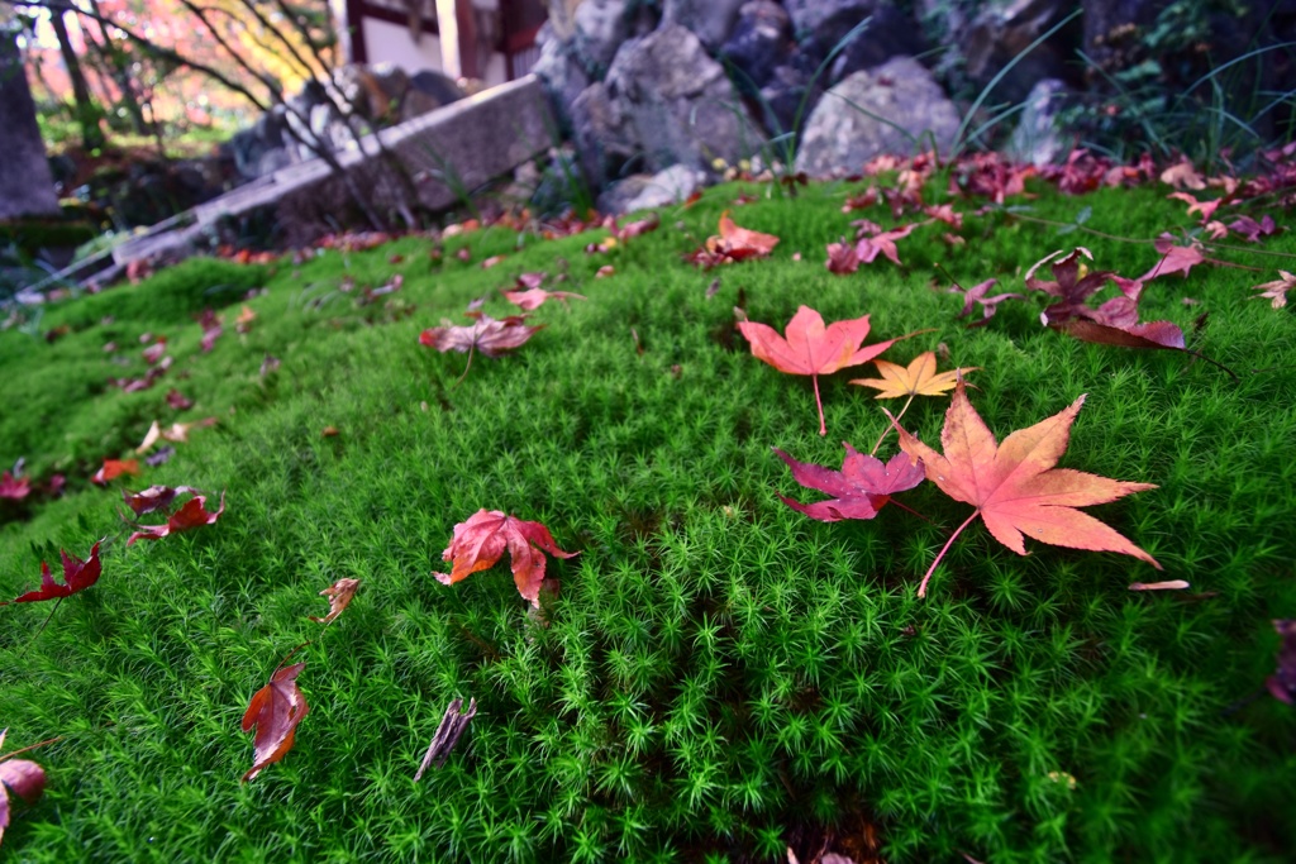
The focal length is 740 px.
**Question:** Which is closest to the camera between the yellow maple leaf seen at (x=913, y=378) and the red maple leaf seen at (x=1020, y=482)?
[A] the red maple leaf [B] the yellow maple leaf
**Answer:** [A] the red maple leaf

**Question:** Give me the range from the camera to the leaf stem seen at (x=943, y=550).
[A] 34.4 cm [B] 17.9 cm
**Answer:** [B] 17.9 cm

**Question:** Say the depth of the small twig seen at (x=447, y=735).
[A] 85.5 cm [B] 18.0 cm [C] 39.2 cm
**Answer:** [B] 18.0 cm

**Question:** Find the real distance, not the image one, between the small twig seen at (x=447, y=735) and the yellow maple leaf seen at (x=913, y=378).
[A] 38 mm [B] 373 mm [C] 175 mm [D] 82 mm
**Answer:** [C] 175 mm

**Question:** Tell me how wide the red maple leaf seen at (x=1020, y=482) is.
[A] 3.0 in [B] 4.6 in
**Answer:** [A] 3.0 in

